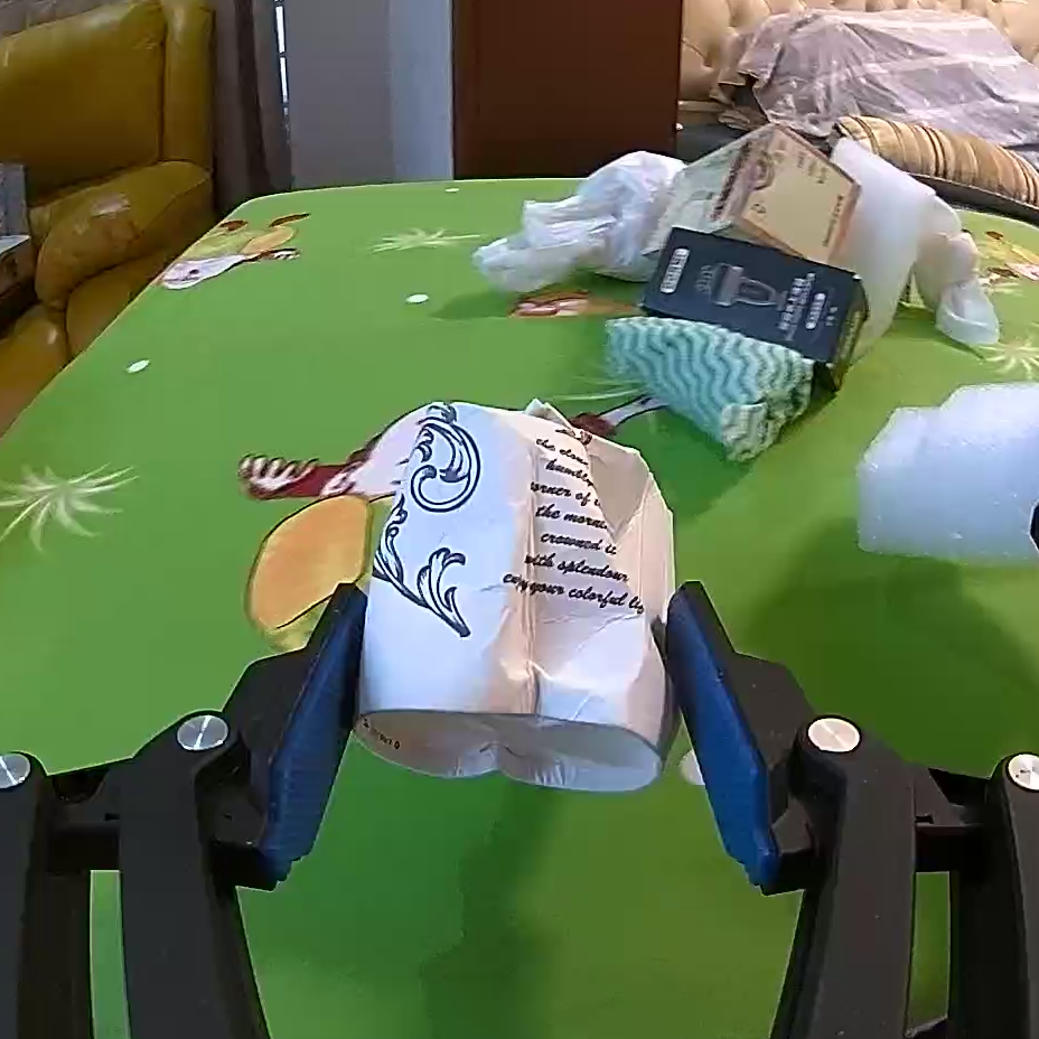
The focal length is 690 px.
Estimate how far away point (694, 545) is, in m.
0.20
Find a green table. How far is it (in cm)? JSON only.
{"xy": [125, 588], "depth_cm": 17.9}
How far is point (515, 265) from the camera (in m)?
0.32
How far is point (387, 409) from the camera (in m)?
0.26
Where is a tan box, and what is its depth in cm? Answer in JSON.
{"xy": [786, 196], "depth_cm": 25.0}
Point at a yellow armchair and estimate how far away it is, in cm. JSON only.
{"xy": [68, 139], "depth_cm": 112.5}
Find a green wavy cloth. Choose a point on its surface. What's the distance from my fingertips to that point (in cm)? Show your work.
Where the fingertips would meet: pixel (524, 613), depth ≈ 13.1 cm
Green wavy cloth: pixel (708, 375), depth ≈ 22.5 cm
Forward = object depth − fingertip depth = 22.5 − 13.1 = 9.4 cm
Right of the fingertips ≈ 6.1 cm
Down from the fingertips ≈ -5.4 cm
Straight-line distance = √(forward² + right² + down²) = √(9.4² + 6.1² + (-5.4)²) = 12.4 cm
